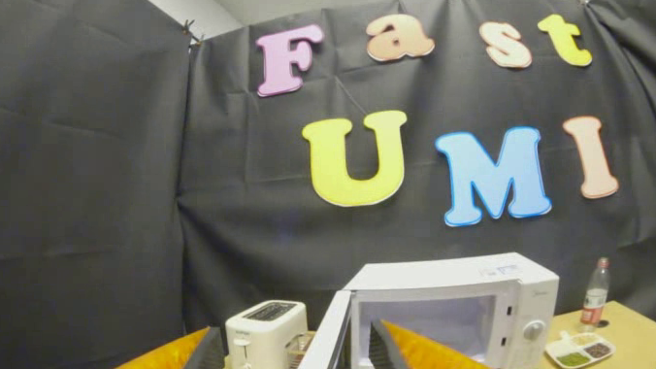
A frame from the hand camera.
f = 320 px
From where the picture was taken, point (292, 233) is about 98.5 centimetres away.
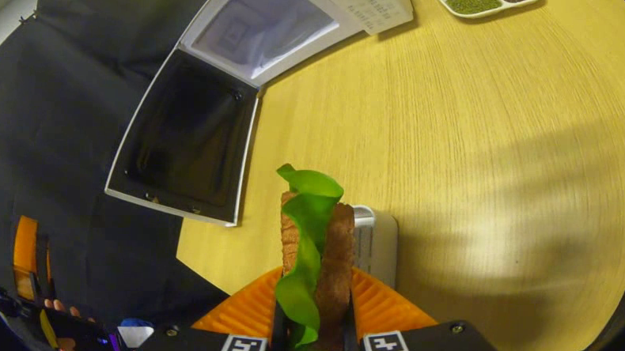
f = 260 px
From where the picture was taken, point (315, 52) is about 40.2 centimetres away.
